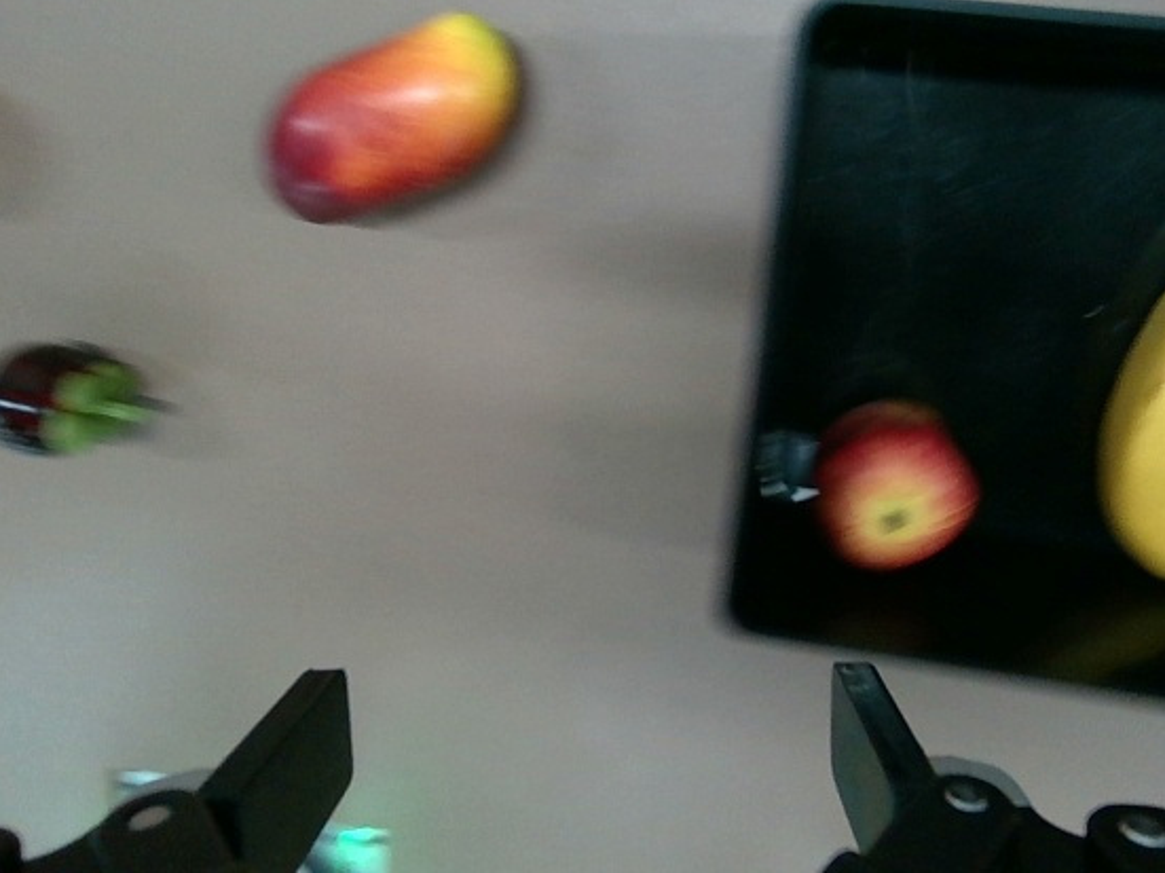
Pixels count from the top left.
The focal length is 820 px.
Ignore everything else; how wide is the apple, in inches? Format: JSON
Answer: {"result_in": 2.5}
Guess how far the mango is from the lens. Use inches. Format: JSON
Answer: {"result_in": 12.9}
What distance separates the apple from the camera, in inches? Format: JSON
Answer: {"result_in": 13.5}
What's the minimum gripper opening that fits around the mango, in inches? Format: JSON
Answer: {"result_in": 2.4}
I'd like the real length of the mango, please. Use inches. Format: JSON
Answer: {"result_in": 4.6}
